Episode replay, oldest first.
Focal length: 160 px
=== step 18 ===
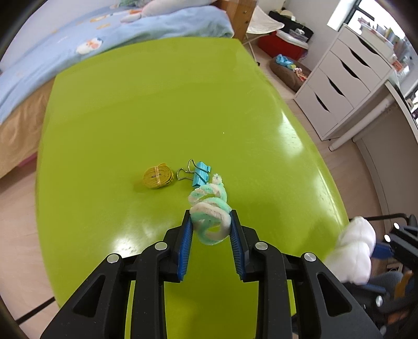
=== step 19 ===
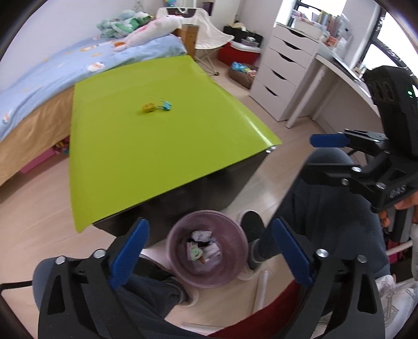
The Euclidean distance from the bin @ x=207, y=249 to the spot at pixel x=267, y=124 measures 89cm.
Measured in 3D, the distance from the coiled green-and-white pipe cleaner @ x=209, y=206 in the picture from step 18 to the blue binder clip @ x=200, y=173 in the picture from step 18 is 6cm.
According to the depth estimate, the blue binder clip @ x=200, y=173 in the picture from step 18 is 16cm from the camera.
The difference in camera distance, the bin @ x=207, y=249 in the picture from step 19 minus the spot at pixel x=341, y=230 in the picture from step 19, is 35cm.
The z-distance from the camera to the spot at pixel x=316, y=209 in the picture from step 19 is 23cm.
